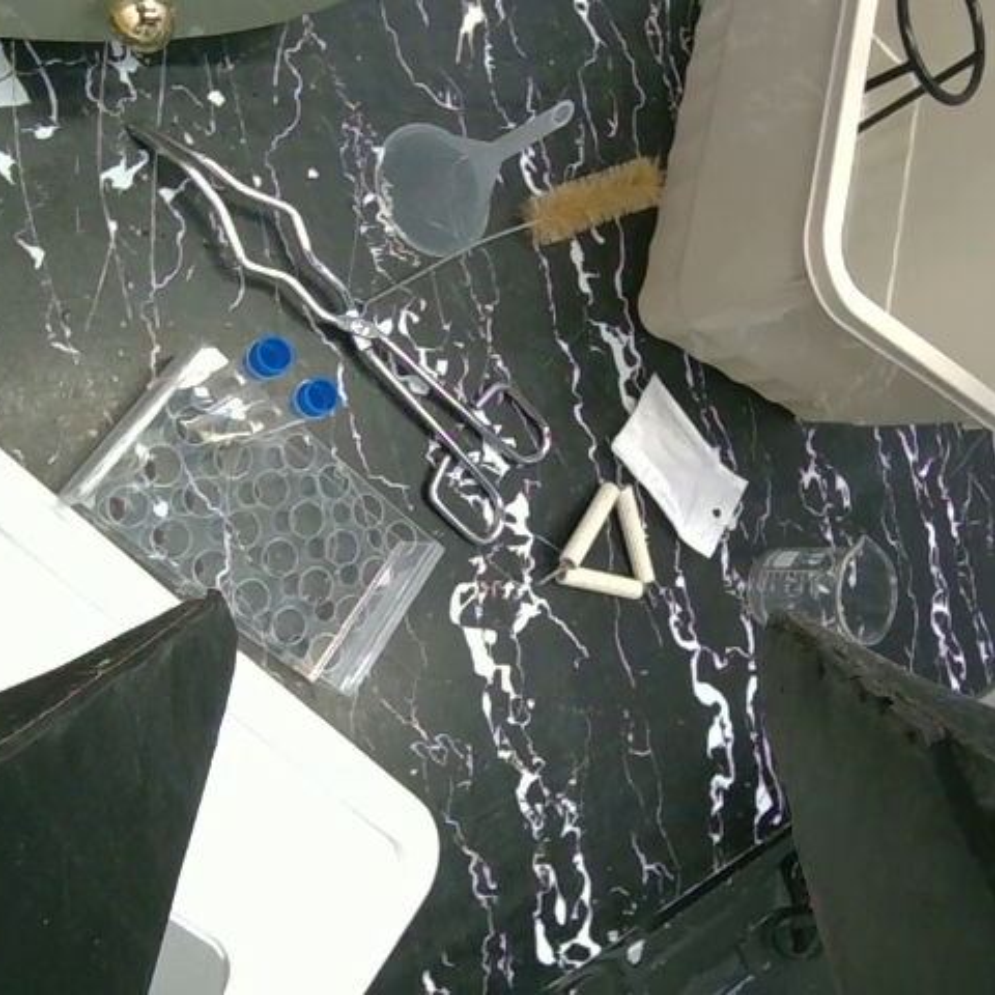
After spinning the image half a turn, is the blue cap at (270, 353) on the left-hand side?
no
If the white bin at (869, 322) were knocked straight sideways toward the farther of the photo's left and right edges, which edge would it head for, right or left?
left
